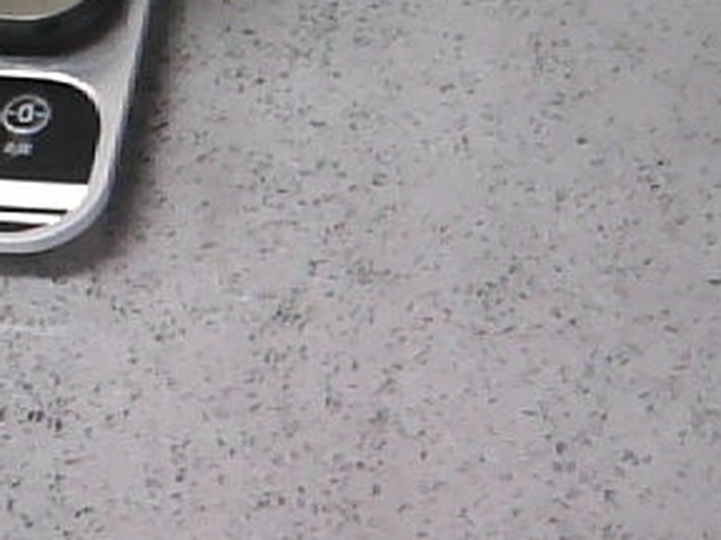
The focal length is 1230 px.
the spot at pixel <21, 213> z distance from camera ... 11.5 inches
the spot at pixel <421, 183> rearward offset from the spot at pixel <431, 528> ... 2.1 inches
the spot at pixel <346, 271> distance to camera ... 12.1 inches
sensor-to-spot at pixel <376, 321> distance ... 11.8 inches
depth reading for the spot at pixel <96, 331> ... 11.8 inches
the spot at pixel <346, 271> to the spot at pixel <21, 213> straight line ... 3.2 inches
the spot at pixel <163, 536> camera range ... 10.6 inches
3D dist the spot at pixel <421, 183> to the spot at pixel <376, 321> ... 1.7 inches
